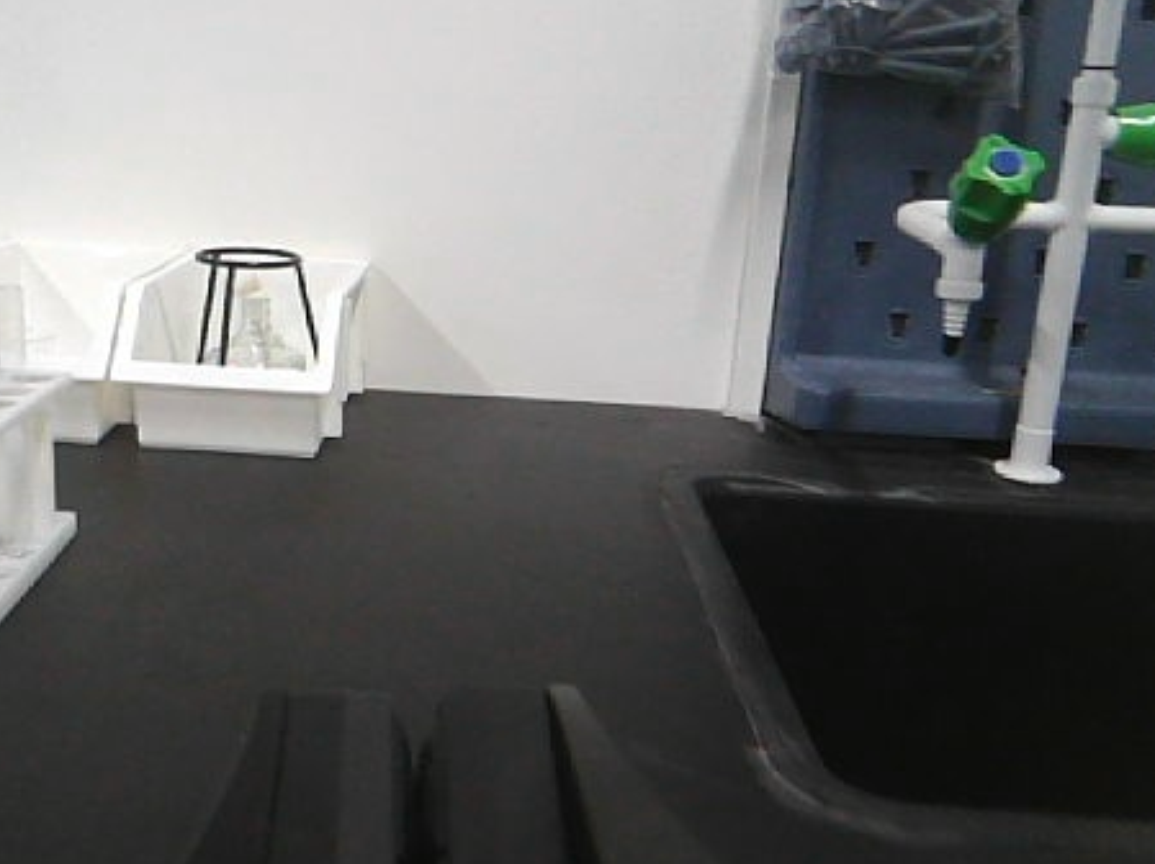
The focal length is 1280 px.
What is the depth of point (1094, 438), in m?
0.966
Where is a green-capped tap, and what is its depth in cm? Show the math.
Pixel: (991, 186)
Opposite edges: (962, 168), (1020, 210)
Size in the image = sqrt((1020 - 962)^2 + (210 - 168)^2) = 72 px
True size: about 3.8 cm
Distance from the camera = focal length * true size / size in the image = 1280 * 3.8 / 72 = 67.6 cm
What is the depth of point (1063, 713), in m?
0.907
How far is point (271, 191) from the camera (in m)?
1.075
